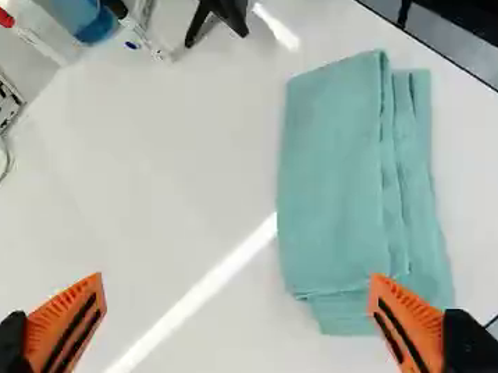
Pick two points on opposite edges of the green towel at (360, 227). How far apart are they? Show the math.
True span ≈ 25.2 cm
Edges: (343, 60), (372, 330)
Apparent span = sqrt((372 - 343)^2 + (330 - 60)^2) = 272 px
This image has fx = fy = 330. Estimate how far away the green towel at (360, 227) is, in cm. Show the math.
Depth = focal length * true span / apparent span = 330 * 25.2 / 272 = 30.6 cm
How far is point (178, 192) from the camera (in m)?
0.394
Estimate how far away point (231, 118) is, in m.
0.386
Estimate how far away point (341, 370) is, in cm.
30.8
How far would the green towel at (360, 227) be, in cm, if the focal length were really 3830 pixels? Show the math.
Depth = focal length * true span / apparent span = 3830 * 25.2 / 272 = 354.8 cm
